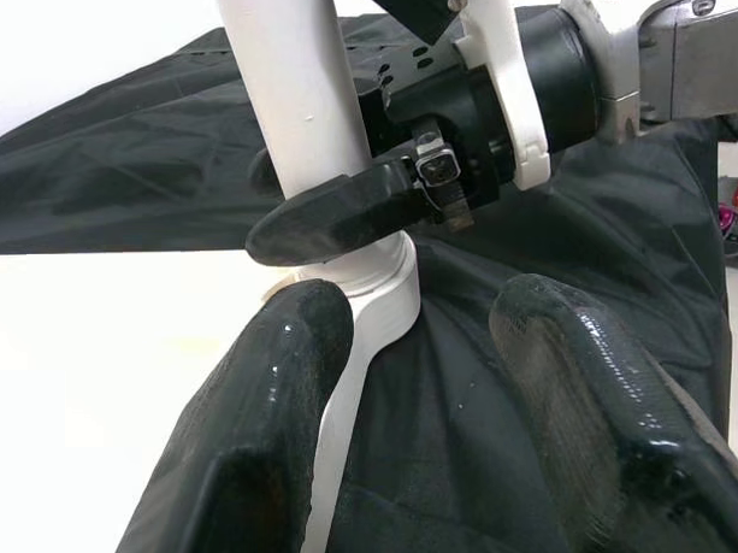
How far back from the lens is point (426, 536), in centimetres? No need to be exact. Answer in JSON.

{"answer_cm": 16}

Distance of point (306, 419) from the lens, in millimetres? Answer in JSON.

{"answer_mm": 70}

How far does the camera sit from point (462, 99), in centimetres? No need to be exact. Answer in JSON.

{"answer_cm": 14}

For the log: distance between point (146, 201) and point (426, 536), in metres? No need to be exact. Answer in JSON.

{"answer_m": 0.26}

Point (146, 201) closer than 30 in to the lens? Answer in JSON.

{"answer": true}

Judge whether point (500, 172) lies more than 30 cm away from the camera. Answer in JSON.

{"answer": false}

